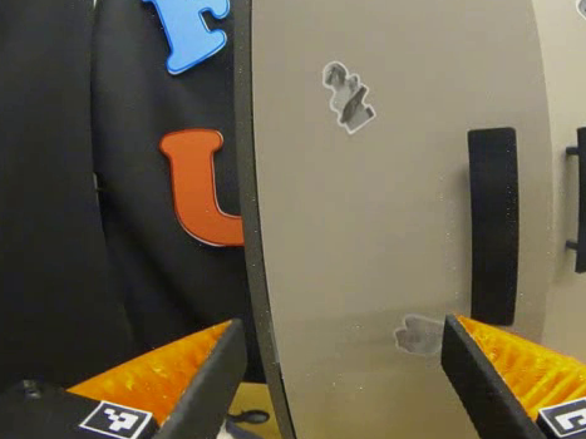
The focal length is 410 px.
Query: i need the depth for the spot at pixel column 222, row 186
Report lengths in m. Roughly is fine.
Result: About 0.87m.
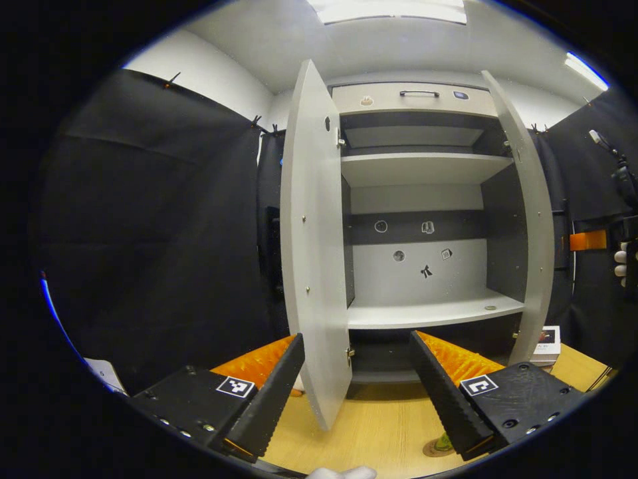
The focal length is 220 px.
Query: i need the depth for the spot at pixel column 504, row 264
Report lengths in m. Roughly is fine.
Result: About 0.43m.
